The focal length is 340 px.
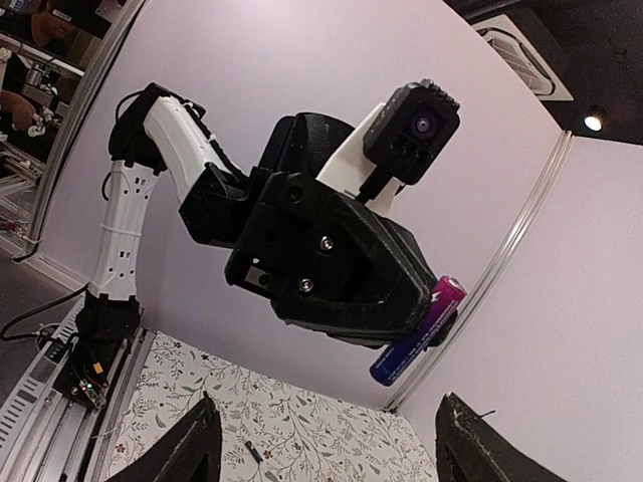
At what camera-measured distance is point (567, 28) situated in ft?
5.544

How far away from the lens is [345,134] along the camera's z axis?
24.5 cm

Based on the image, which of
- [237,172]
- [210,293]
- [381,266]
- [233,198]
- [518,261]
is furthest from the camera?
[518,261]

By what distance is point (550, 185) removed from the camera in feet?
2.584

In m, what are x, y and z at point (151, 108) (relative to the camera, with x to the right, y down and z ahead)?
(-0.217, -0.164, 0.376)

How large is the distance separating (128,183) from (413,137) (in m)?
0.385

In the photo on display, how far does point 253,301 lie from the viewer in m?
0.730

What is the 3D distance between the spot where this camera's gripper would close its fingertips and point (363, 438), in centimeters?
72.1

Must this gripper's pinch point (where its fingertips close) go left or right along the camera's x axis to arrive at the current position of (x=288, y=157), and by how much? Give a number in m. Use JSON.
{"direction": "left", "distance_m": 0.027}

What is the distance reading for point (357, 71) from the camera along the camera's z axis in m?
0.627

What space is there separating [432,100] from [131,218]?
40.8 cm

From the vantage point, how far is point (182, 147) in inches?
13.02

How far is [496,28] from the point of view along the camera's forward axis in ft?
6.353

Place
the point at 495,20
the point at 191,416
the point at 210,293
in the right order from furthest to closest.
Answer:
1. the point at 495,20
2. the point at 210,293
3. the point at 191,416

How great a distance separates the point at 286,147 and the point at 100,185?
0.521 meters

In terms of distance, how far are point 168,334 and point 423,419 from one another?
2.256 feet

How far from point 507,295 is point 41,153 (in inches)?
57.15

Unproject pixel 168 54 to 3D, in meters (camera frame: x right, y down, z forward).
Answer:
(-0.290, -0.345, 0.535)

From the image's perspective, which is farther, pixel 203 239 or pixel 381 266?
pixel 203 239

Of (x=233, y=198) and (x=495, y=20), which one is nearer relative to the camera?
(x=233, y=198)

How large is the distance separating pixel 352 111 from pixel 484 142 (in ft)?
1.122

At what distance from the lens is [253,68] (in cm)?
58.3

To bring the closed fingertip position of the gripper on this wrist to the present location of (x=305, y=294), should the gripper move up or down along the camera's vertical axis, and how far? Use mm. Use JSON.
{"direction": "up", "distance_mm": 27}

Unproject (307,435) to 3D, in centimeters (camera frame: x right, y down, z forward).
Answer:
(-3.0, 39.4, 61.0)

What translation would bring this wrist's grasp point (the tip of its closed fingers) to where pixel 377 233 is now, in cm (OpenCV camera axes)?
(1.9, -5.4, 3.7)

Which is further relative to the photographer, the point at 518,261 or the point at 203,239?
the point at 518,261

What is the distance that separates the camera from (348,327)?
0.124 meters
